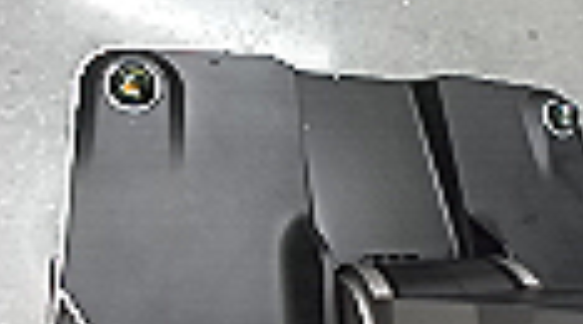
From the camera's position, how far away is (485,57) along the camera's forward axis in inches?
39.59

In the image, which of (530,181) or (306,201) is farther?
(530,181)

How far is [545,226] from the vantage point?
54.3cm

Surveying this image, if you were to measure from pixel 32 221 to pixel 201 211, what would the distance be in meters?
0.39

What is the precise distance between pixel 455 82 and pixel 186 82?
1.126ft

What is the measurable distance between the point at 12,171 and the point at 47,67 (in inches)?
6.81

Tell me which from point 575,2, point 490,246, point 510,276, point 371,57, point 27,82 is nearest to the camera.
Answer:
point 510,276

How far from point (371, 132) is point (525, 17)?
29.23 inches

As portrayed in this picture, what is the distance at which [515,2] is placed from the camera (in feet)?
3.51

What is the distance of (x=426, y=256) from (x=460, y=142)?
0.15 meters

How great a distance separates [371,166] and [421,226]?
0.09m

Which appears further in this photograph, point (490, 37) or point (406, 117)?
point (490, 37)

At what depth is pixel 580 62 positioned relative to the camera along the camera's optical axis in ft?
3.58

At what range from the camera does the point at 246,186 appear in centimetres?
45.2

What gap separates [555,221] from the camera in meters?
0.55

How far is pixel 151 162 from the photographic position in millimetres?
440

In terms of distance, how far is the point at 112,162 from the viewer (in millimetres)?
430

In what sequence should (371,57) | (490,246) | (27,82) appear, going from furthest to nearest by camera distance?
(371,57), (27,82), (490,246)

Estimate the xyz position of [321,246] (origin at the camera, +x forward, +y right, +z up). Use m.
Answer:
(0.414, 0.028, -0.078)

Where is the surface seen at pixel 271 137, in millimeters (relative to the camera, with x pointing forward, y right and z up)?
(480, -21, 26)

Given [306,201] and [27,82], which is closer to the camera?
[306,201]

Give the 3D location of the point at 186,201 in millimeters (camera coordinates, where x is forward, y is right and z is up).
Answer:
(435, -100, -38)

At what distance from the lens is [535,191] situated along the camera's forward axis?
558mm
